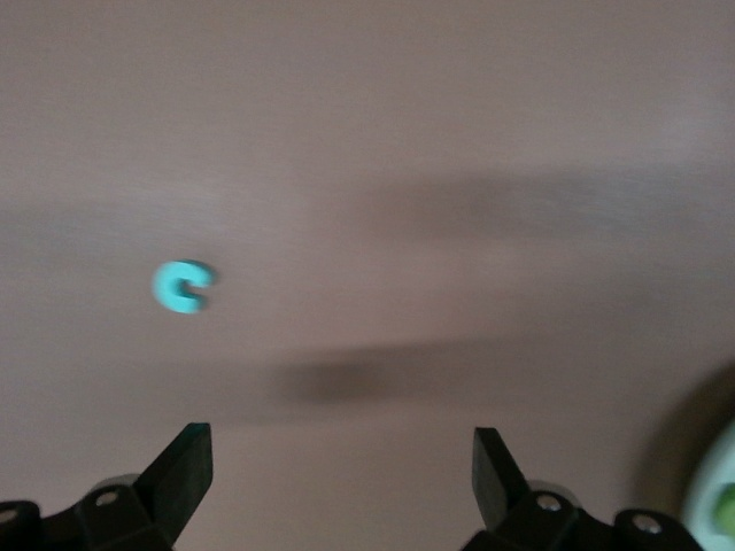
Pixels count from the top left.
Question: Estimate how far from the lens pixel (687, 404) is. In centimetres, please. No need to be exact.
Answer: 22 centimetres.

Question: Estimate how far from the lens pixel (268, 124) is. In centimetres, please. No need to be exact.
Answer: 21 centimetres.

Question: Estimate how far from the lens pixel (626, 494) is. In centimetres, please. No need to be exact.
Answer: 23 centimetres.

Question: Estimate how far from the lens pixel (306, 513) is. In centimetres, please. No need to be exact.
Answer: 24 centimetres.

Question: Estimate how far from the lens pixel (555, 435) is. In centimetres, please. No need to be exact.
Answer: 23 centimetres.

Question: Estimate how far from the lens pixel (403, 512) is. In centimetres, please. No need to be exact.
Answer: 24 centimetres.

